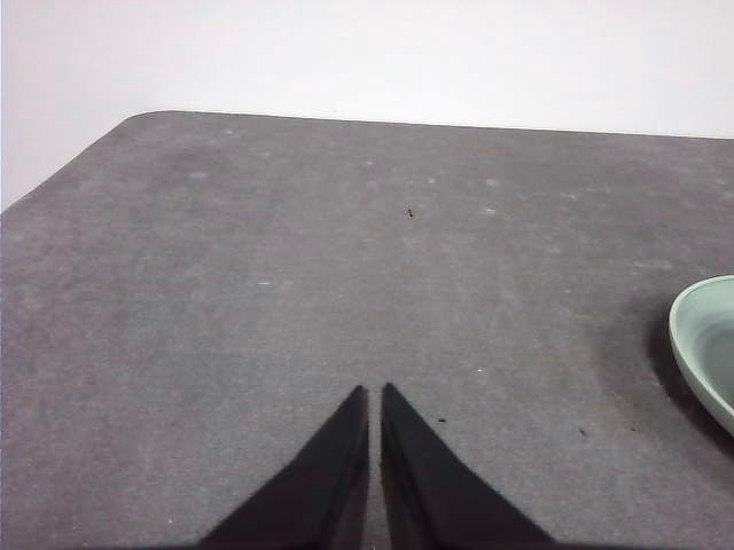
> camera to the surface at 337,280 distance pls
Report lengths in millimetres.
374
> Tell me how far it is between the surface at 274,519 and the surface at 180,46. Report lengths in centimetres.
68
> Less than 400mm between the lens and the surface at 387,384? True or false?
true
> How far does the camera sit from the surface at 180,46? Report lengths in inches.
25
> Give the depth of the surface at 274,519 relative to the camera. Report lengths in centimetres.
7
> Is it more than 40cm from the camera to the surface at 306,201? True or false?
true
